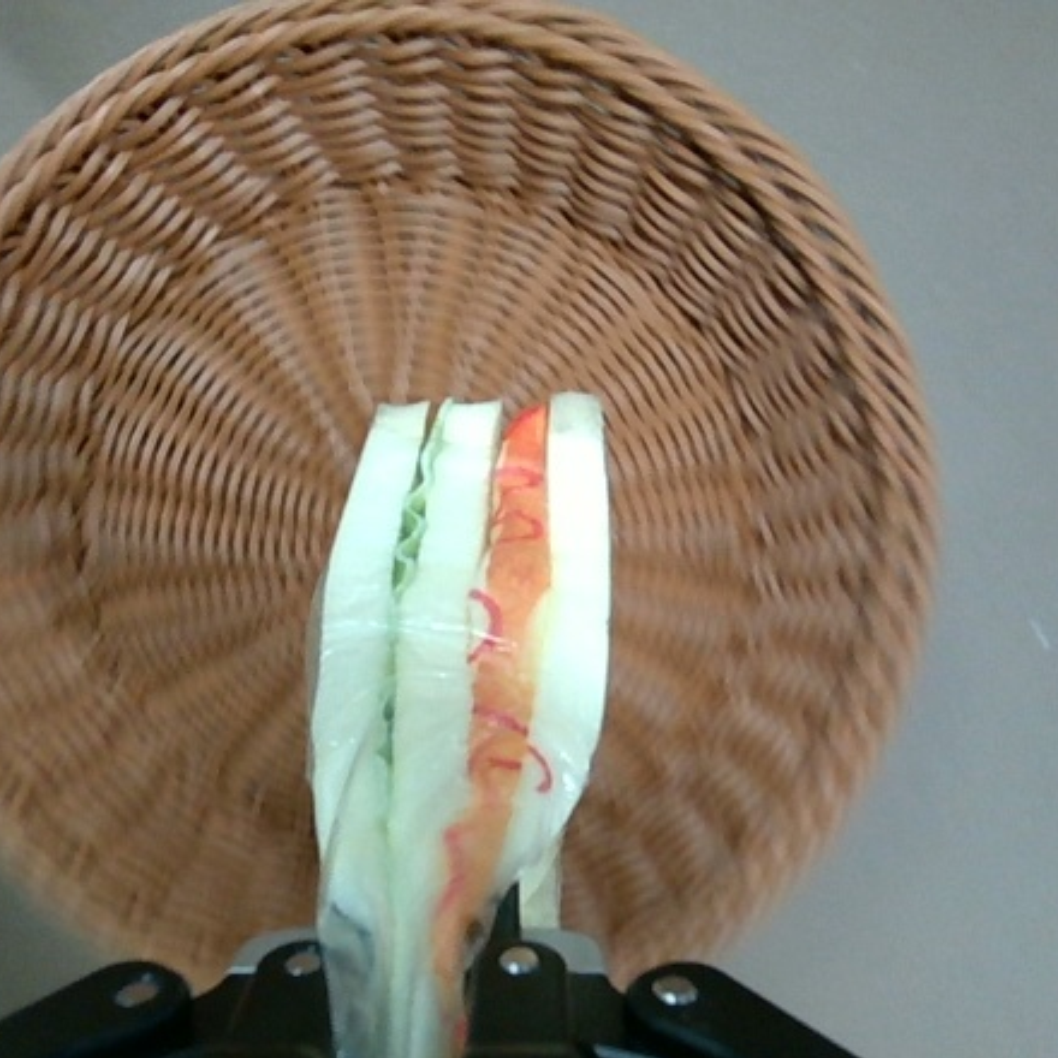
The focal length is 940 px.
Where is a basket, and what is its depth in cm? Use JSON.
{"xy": [94, 482], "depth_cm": 29.9}
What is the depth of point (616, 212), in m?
0.279
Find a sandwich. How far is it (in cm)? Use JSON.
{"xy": [455, 722], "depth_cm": 13.9}
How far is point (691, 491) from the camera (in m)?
0.292
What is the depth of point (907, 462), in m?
0.249
